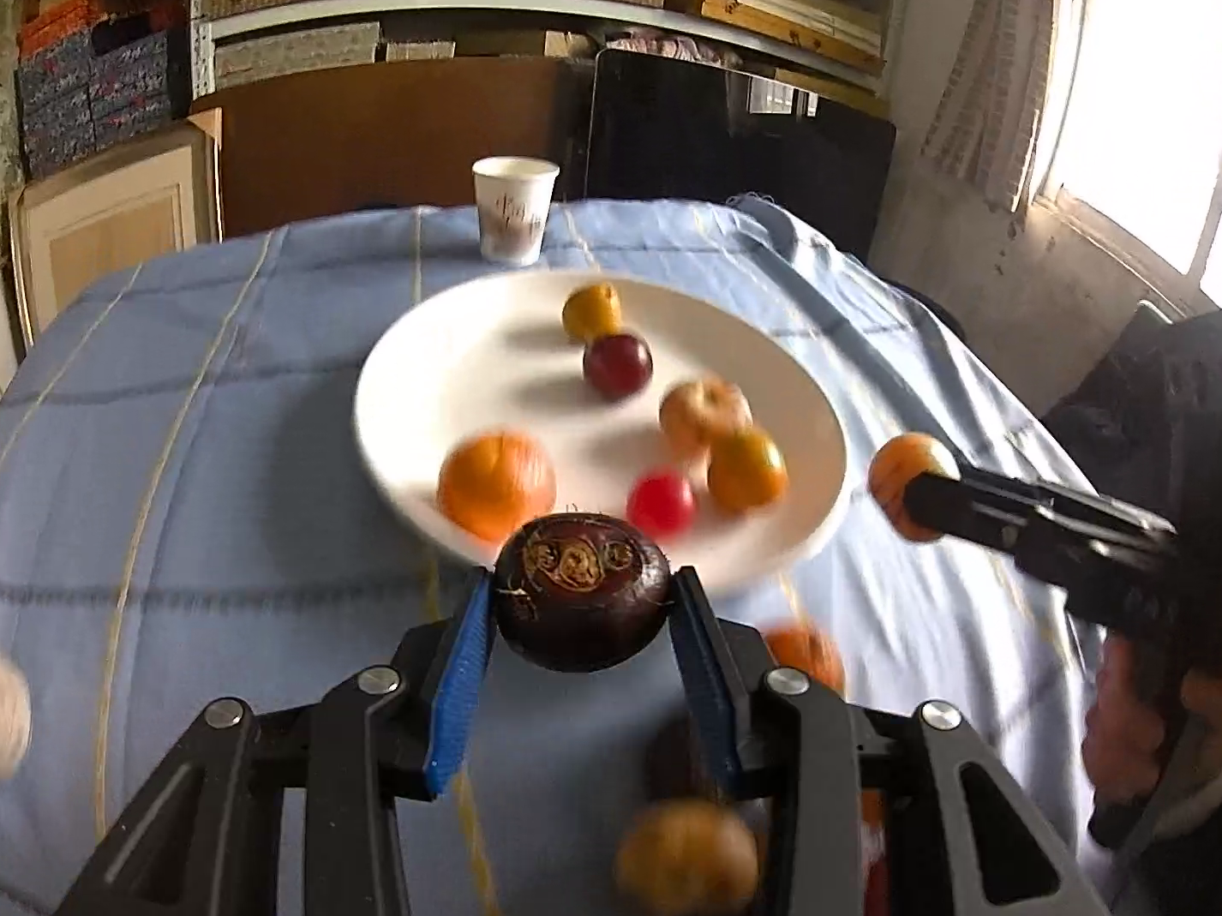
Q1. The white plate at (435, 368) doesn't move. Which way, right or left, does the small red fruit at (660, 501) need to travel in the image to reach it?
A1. left

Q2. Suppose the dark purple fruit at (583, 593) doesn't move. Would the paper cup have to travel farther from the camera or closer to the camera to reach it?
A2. closer

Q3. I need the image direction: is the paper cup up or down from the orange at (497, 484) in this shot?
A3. up

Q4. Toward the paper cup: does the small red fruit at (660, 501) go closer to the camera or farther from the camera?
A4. farther

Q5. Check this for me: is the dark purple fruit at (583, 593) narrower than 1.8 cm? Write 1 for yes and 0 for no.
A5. 0

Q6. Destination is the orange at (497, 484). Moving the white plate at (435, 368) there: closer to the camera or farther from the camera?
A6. closer

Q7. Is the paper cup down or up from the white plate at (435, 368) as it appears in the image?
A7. up

